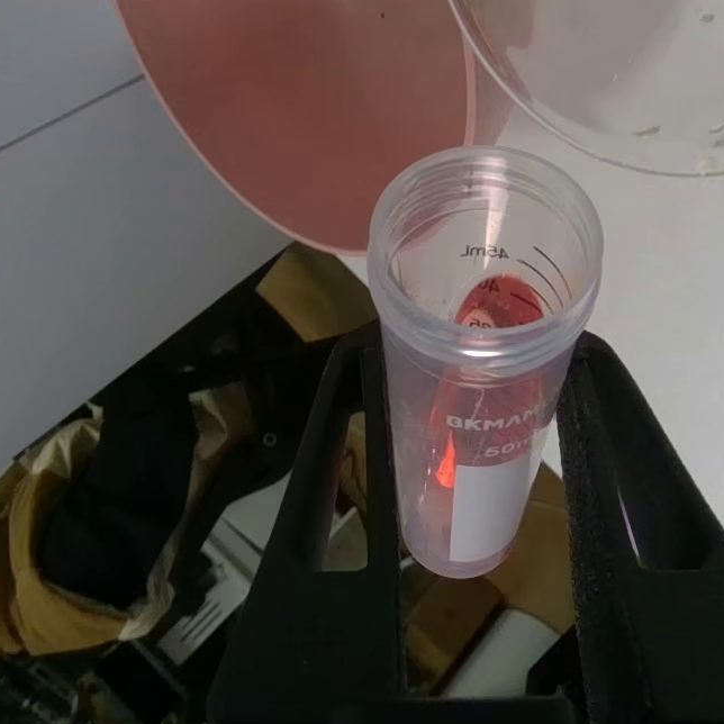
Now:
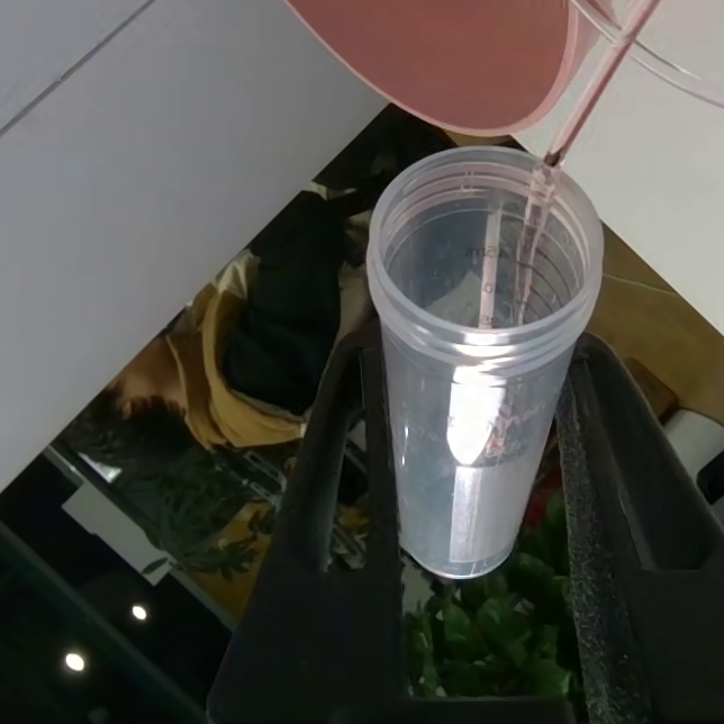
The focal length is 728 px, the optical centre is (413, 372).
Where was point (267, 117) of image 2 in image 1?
[130, 278]
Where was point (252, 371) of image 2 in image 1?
[73, 559]
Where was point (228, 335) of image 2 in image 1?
[49, 516]
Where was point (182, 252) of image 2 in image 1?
[17, 410]
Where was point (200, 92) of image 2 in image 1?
[68, 242]
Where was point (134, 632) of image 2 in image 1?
out of view
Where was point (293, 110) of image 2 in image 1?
[157, 276]
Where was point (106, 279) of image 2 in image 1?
out of view
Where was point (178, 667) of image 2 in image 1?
out of view
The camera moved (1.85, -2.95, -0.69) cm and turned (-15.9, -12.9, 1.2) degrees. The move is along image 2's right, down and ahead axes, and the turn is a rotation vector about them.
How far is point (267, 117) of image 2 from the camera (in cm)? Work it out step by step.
In image 1: (130, 278)
Lens distortion: small
Corrected for the turn = (130, 278) rotated by (15.9, 12.9, -1.2) degrees = (289, 76)
Parallax in y = 76 - 117 = -41 px
Pixels from centre = 76 - 372 = -296 px
Depth = (focal length * move down - pixels from centre * move ahead) / parallax = (728 * (-2.95) - (-296) * (-0.69)) / (-41) = (-2147.6 - 204.24) / (-41) = -2351.84 / (-41) = 57.4 cm
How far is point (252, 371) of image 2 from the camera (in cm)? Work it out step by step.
In image 1: (73, 559)
Lens distortion: small
Corrected for the turn = (73, 559) rotated by (15.9, 12.9, -1.2) degrees = (266, 351)
Parallax in y = 351 - 371 = -20 px
Pixels from centre = 351 - 372 = -21 px
Depth = (focal length * move down - pixels from centre * move ahead) / parallax = (728 * (-2.95) - (-21) * (-0.69)) / (-20) = (-2147.6 - 14.49) / (-20) = -2162.09 / (-20) = 108.1 cm
